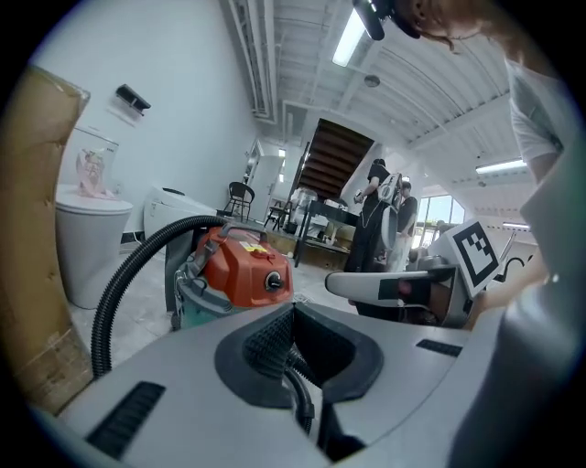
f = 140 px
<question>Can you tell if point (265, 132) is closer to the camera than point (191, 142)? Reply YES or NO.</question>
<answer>NO</answer>
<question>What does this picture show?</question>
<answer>A wide-angle view from a gripper shows an orange vacuum with a black hose on the floor of a bright white room, with people standing in the background and a dark staircase behind them.</answer>
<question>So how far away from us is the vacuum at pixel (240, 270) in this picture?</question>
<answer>around 0.25 m</answer>
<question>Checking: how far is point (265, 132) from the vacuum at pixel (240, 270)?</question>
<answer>around 3.92 m</answer>
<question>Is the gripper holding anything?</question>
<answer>No clearly held object can be seen between the dark gripper fingers.</answer>
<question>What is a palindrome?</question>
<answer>A palindrome is a word or phrase that reads the same forwards and backwards, such as "level".</answer>
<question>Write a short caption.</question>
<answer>An orange vacuum sits in a busy white workshop, seen from a gripper's camera.</answer>
